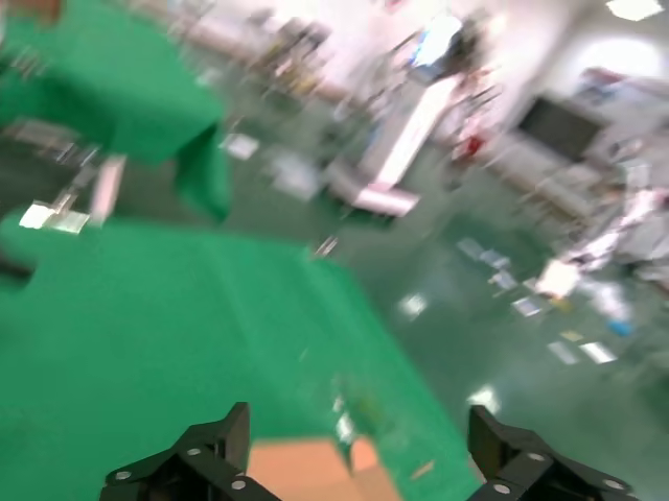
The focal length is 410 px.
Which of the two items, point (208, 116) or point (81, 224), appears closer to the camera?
point (81, 224)

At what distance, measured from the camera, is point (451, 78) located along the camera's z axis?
2.582 metres

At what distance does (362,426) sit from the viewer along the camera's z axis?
56.8 cm

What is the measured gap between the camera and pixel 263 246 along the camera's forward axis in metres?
0.819

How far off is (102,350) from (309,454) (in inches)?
10.66

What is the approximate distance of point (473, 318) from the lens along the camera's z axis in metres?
2.752

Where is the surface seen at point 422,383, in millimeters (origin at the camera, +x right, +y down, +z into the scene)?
(148, 225, 705)

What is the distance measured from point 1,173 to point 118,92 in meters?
0.929

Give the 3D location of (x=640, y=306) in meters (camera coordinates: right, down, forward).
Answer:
(3.465, 0.608, 4.623)

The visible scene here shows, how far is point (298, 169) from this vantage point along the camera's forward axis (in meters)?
3.365

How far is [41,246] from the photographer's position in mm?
558

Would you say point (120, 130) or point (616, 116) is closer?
point (120, 130)

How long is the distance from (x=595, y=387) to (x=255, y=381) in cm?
295.6

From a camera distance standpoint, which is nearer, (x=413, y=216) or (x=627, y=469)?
(x=627, y=469)

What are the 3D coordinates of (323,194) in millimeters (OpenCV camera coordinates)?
(-104, -464, 3248)

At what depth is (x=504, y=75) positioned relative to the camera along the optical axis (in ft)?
19.506

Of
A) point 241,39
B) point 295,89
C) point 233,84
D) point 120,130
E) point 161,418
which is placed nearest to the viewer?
point 161,418

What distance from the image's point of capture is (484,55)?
8.461ft

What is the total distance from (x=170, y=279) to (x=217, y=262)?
101 millimetres

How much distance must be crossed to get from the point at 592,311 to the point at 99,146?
4.175m

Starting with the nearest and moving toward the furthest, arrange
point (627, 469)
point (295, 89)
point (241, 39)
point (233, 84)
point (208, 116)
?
point (208, 116) → point (627, 469) → point (233, 84) → point (241, 39) → point (295, 89)

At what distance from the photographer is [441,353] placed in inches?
90.03

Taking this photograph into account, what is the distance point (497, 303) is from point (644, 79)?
15.129 ft
